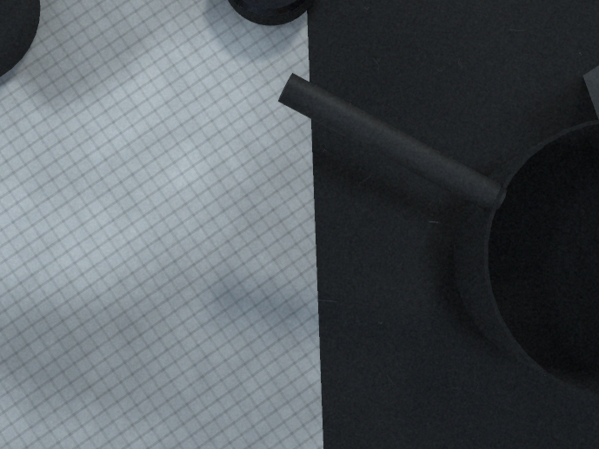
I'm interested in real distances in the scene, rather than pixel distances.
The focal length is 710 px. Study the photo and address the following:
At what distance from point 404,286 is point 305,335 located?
0.311 ft

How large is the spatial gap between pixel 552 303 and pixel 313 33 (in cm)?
31.1

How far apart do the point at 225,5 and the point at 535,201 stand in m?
0.32

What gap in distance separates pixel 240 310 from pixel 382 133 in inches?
8.44

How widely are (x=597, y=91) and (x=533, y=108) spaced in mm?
54

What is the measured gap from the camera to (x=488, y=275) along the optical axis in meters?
0.50

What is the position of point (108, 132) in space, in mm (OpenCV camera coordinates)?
(-165, -80, 619)

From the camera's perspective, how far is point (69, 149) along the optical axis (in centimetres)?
61.8

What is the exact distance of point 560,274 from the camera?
23.90 inches

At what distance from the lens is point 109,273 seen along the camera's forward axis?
61.3 cm

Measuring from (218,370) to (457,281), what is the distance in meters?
0.22

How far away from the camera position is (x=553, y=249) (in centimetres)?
60.8

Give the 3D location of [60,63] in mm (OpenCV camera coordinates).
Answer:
(-208, -140, 622)

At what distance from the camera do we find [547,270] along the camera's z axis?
607 mm

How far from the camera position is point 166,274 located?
61.3cm

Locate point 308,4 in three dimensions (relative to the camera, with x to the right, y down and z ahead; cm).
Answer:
(0.7, -18.8, 60.8)

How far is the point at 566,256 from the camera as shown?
0.61 metres

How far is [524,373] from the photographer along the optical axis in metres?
0.61
